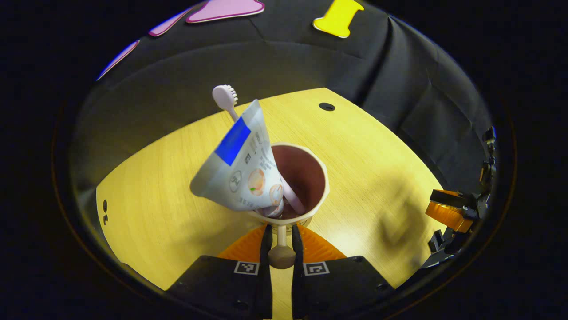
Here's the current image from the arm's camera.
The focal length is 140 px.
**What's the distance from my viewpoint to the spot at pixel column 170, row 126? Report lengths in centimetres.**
Its depth is about 26.1 cm.

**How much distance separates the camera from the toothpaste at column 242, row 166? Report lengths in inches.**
Somewhere near 2.2 in.

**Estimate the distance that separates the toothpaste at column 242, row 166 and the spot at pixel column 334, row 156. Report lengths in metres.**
About 0.268 m.

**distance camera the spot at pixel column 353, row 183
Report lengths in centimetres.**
Looks like 25.5 cm.

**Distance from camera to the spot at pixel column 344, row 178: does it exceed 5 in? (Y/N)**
Y

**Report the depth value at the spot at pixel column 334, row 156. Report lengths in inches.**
The depth is 11.5 in.

